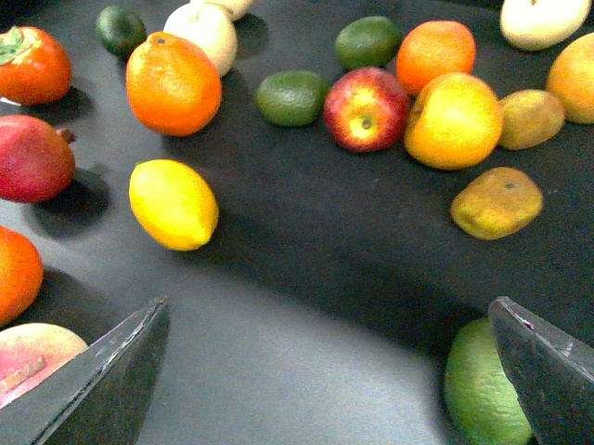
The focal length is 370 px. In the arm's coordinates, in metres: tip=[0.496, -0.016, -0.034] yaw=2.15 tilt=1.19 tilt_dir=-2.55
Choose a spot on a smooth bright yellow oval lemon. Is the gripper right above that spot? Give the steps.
Smooth bright yellow oval lemon: at (174, 203)
Where the gripper would land: (308, 432)
Offset right in the image ≈ -0.106 m
Offset up in the image ≈ 0.146 m
Image right, in the arm's axes = (cos(yaw), sin(yaw)) = (cos(2.15), sin(2.15)) = (-0.547, 0.837)
Image up, in the arm's axes = (-sin(yaw), cos(yaw)) = (-0.837, -0.547)
Move = offset right · image right + offset up · image up = -0.106 · (-0.547, 0.837) + 0.146 · (-0.837, -0.547) = (-0.064, -0.169) m
Target = tip + move = (0.496, -0.016) + (-0.064, -0.169) = (0.432, -0.185) m
Length of the move = √((-0.064)² + (-0.169)²) = 0.181 m
Lined up (within 0.02 m)? 0.181 ≥ 0.02, so no
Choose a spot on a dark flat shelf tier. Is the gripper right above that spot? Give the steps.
Dark flat shelf tier: at (306, 388)
Where the gripper would land: (308, 432)
Offset right in the image ≈ -0.001 m
Offset up in the image ≈ 0.027 m
Image right, in the arm's axes = (cos(yaw), sin(yaw)) = (cos(2.15), sin(2.15)) = (-0.547, 0.837)
Image up, in the arm's axes = (-sin(yaw), cos(yaw)) = (-0.837, -0.547)
Move = offset right · image right + offset up · image up = -0.001 · (-0.547, 0.837) + 0.027 · (-0.837, -0.547) = (-0.022, -0.016) m
Target = tip + move = (0.496, -0.016) + (-0.022, -0.016) = (0.474, -0.032) m
Length of the move = √((-0.022)² + (-0.016)²) = 0.027 m
Lined up (within 0.02 m)? 0.027 ≥ 0.02, so no
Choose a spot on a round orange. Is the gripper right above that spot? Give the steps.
Round orange: at (174, 82)
Where the gripper would land: (308, 432)
Offset right in the image ≈ -0.126 m
Offset up in the image ≈ 0.270 m
Image right, in the arm's axes = (cos(yaw), sin(yaw)) = (cos(2.15), sin(2.15)) = (-0.547, 0.837)
Image up, in the arm's axes = (-sin(yaw), cos(yaw)) = (-0.837, -0.547)
Move = offset right · image right + offset up · image up = -0.126 · (-0.547, 0.837) + 0.270 · (-0.837, -0.547) = (-0.157, -0.253) m
Target = tip + move = (0.496, -0.016) + (-0.157, -0.253) = (0.339, -0.269) m
Length of the move = √((-0.157)² + (-0.253)²) = 0.298 m
Lined up (within 0.02 m)? 0.298 ≥ 0.02, so no
